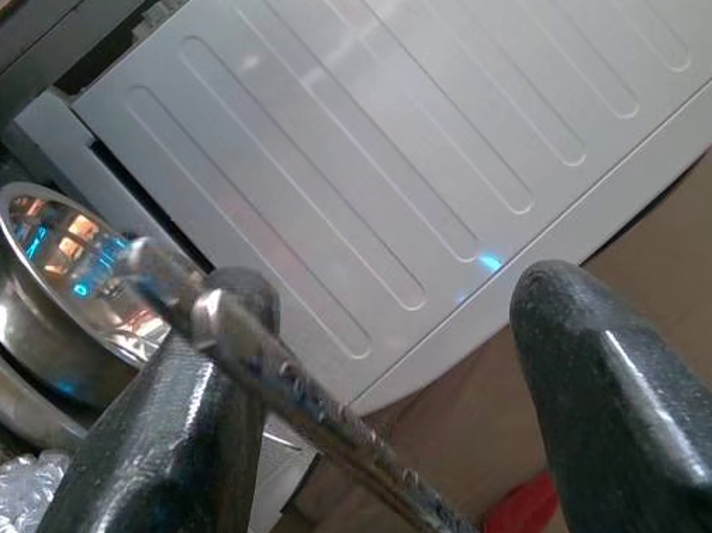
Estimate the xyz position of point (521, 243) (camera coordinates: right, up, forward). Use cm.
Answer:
(17.9, 2.5, 61.4)

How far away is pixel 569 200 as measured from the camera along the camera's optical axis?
2.012 ft

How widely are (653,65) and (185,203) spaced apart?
525 millimetres

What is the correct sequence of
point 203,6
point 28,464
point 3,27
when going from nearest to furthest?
point 28,464 < point 3,27 < point 203,6

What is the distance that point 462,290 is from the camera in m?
0.619

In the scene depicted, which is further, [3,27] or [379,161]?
[379,161]

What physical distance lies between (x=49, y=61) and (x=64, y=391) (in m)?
0.246

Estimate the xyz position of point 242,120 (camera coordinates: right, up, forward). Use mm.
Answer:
(-120, 157, 608)

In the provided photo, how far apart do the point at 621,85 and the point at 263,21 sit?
0.386 meters

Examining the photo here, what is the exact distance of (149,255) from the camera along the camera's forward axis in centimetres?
5.6

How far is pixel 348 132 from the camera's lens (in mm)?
605

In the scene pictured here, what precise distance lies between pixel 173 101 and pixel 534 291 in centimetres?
57.8

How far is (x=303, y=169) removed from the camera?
62.3 centimetres

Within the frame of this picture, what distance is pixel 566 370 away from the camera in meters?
0.078

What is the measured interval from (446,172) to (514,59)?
13.9 cm

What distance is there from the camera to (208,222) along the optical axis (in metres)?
0.610

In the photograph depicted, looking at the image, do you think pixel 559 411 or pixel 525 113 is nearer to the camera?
pixel 559 411

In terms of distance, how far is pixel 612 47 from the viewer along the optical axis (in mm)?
606

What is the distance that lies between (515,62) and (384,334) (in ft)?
1.068

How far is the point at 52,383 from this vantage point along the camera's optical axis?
245 mm

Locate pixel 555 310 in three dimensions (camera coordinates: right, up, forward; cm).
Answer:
(2.9, -0.6, 8.3)

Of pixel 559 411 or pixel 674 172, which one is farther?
pixel 674 172

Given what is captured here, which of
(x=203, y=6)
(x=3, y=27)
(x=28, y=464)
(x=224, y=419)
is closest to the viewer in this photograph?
(x=224, y=419)
